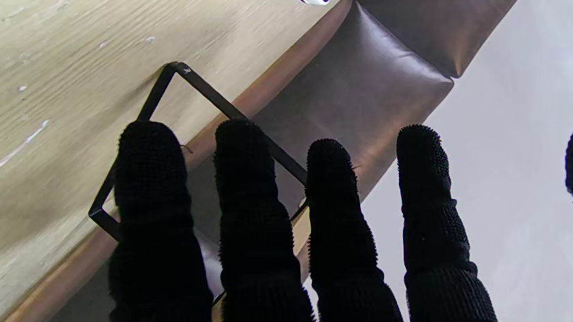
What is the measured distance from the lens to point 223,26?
0.328 metres

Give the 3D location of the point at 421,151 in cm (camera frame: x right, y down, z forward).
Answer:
(4.3, -0.3, 11.3)

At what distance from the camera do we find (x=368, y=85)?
52.8cm

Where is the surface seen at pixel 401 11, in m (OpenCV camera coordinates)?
(0.178, -0.232, 0.544)

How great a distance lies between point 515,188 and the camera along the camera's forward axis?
19.55 inches

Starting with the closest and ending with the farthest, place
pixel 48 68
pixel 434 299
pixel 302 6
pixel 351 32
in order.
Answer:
pixel 434 299 < pixel 48 68 < pixel 302 6 < pixel 351 32

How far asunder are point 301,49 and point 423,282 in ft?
1.530

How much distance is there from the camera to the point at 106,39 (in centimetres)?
22.8

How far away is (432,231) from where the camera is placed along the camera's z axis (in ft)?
0.336

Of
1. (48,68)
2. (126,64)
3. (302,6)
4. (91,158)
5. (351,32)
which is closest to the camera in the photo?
(48,68)

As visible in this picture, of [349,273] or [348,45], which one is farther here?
[348,45]

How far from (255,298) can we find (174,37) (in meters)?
0.243

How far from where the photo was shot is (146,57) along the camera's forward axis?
27.5 cm

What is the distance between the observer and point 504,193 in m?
0.497

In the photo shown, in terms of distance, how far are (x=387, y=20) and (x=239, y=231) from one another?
53.0 centimetres

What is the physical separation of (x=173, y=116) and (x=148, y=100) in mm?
69

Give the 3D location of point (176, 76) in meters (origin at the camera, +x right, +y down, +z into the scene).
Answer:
(-0.090, -0.071, 0.321)

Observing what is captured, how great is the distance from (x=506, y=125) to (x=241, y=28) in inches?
16.13

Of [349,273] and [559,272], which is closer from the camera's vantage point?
[349,273]

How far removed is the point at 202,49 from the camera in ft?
1.086

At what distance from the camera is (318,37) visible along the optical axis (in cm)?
52.8

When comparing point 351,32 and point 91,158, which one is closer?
point 91,158

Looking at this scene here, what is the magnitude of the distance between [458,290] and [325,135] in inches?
16.78
